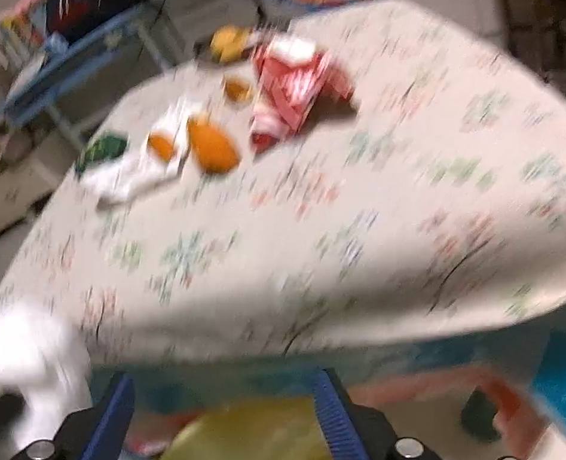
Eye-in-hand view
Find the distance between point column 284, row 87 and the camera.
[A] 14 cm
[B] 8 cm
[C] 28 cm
C
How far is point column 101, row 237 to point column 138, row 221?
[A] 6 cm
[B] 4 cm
B
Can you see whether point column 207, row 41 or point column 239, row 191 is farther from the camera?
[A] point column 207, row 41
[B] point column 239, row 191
A
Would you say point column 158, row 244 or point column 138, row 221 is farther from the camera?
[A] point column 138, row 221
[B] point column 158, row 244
A
